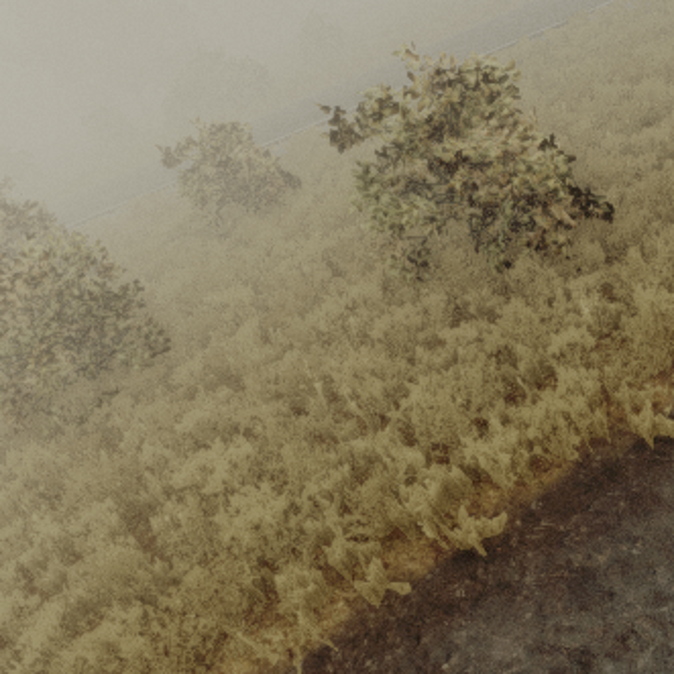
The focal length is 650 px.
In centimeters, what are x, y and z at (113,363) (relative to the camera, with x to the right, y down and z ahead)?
(-358, 35, 1084)

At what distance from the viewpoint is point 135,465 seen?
7.61 metres

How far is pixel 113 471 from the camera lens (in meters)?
7.26

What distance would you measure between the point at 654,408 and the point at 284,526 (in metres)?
3.35

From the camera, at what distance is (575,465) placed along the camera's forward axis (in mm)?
5441

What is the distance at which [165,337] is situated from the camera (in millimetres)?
10483

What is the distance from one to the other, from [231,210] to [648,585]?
39.8ft

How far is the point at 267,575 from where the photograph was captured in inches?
223

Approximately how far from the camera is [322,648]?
16.8ft

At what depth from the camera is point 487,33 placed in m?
22.2

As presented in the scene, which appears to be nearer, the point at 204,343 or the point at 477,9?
the point at 204,343

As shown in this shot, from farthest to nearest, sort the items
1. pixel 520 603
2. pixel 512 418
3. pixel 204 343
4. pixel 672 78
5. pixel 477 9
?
pixel 477 9, pixel 672 78, pixel 204 343, pixel 512 418, pixel 520 603

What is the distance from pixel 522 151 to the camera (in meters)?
7.31

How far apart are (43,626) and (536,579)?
4.15 m

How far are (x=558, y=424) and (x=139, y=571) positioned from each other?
3788mm

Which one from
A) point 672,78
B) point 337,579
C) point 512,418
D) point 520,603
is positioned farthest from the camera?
point 672,78

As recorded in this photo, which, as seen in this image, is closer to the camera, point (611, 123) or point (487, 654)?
point (487, 654)

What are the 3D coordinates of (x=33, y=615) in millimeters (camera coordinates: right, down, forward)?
(-2670, 2416, 6277)

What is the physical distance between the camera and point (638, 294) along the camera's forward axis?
649 centimetres

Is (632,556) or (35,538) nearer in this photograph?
(632,556)
